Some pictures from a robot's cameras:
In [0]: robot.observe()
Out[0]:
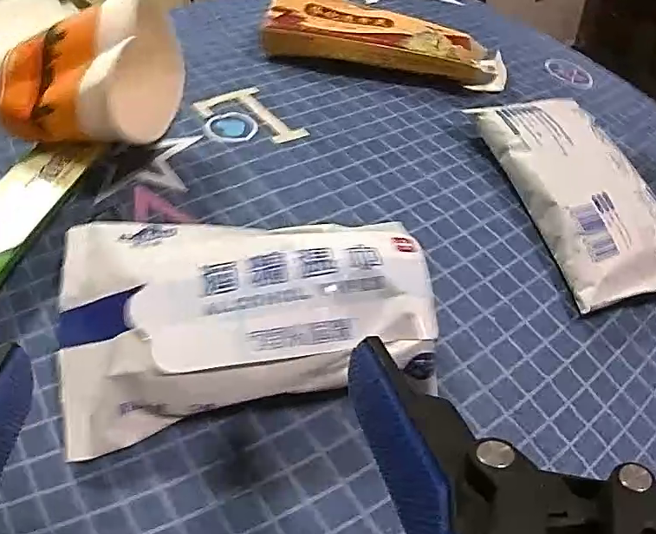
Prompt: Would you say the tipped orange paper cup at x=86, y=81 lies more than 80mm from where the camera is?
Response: yes

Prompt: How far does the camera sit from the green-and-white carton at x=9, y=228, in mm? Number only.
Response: 191

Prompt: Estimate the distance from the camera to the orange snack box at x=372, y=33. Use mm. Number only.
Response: 323

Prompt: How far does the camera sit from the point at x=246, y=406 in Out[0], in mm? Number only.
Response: 178

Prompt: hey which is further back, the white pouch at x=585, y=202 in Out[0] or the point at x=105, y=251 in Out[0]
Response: white pouch at x=585, y=202 in Out[0]

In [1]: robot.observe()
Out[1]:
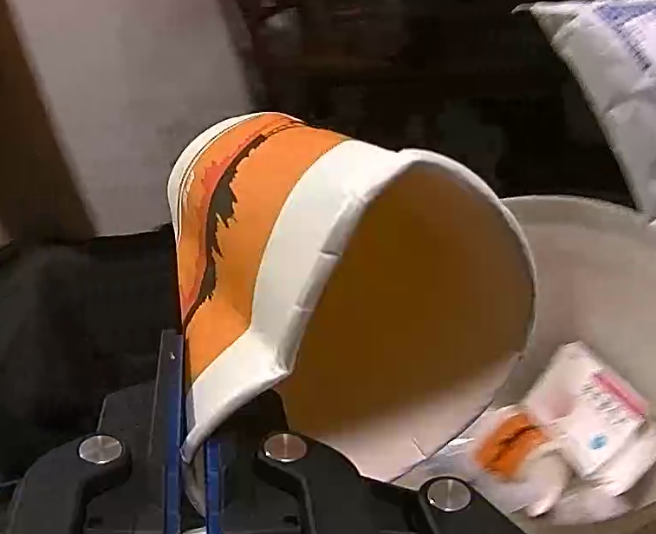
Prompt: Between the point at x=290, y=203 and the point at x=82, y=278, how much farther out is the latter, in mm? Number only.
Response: 689

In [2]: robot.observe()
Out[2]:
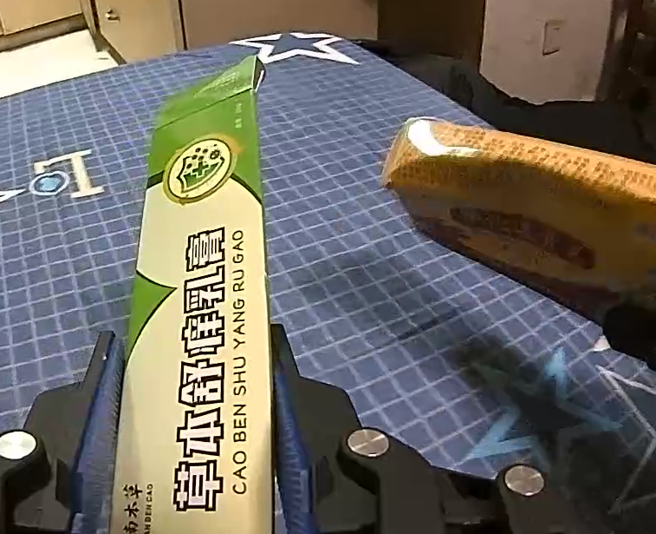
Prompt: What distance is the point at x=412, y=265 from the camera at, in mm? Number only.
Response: 279

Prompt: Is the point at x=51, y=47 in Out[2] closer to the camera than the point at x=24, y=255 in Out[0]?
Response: no

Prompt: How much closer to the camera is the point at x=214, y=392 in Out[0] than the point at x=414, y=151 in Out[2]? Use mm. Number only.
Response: 32

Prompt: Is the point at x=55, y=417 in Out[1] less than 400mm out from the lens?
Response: no

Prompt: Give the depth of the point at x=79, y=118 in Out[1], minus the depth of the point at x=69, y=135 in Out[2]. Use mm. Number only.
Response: 536

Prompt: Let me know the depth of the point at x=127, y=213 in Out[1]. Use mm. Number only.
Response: 1070

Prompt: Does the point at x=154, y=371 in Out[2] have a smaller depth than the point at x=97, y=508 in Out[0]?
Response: yes

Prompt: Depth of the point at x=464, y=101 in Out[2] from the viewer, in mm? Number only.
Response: 867

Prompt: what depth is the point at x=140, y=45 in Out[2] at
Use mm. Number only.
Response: 1315

